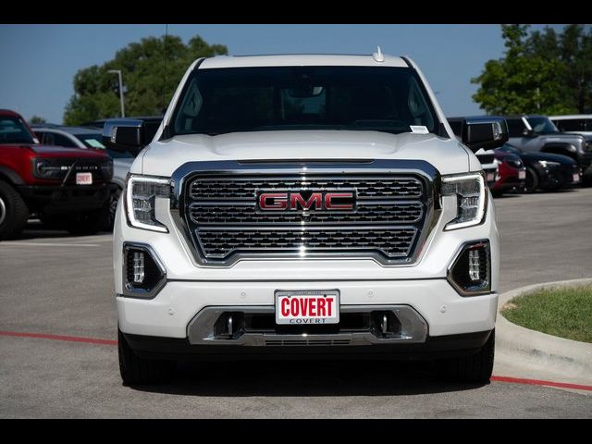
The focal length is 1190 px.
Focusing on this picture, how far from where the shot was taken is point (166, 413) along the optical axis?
20.3 feet

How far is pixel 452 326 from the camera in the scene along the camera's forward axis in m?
6.26

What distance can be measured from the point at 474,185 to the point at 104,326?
12.7ft

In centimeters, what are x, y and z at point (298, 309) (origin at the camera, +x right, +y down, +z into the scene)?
(1, 45, 614)

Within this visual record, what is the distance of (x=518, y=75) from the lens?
57.1 meters

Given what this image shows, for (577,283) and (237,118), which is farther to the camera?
(577,283)

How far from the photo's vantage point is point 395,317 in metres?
6.21

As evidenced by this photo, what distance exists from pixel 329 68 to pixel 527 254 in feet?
22.4

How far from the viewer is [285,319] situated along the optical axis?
614 cm

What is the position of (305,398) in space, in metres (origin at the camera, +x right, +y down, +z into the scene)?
(0.05, 0.97, 6.56)

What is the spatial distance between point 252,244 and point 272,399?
0.90 m

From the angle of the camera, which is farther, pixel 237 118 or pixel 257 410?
pixel 237 118

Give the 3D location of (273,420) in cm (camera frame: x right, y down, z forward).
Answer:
(-11, 100, 598)

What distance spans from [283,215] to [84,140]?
1489 centimetres

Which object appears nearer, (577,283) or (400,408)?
(400,408)

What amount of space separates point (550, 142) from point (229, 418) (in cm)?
2578

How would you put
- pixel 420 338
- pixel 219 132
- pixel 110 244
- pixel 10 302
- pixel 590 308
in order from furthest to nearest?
1. pixel 110 244
2. pixel 10 302
3. pixel 590 308
4. pixel 219 132
5. pixel 420 338

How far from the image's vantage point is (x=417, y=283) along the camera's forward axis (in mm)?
6180

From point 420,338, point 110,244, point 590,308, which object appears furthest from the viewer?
point 110,244

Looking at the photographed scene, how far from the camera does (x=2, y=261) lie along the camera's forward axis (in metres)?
14.5

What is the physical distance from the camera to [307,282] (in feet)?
20.1

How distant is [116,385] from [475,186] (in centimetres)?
239

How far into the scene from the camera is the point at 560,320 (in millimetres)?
8266
